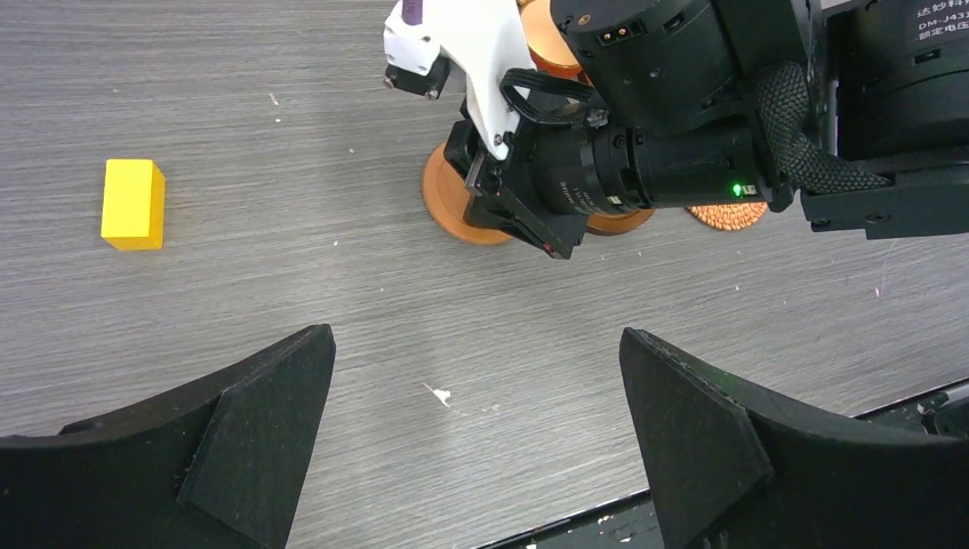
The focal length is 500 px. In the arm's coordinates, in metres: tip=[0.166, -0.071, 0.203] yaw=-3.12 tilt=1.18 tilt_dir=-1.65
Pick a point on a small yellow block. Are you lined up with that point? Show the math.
Small yellow block: at (133, 214)
Going straight down, the gripper lands at: (406, 385)
Error right in the image ≈ -0.170 m
Error up in the image ≈ 0.093 m
Image right, in the arm's axes = (cos(yaw), sin(yaw)) = (cos(-3.12), sin(-3.12)) = (-1.000, -0.022)
Image up, in the arm's axes = (-sin(yaw), cos(yaw)) = (0.022, -1.000)
Move = error right · image right + error up · image up = -0.170 · (-1.000, -0.022) + 0.093 · (0.022, -1.000) = (0.172, -0.089) m
Target = tip + move = (0.166, -0.071) + (0.172, -0.089) = (0.338, -0.160) m
Distance to move = √(0.172² + (-0.089)²) = 0.194 m
Lined up (within 0.02 m)? 0.194 ≥ 0.02, so no
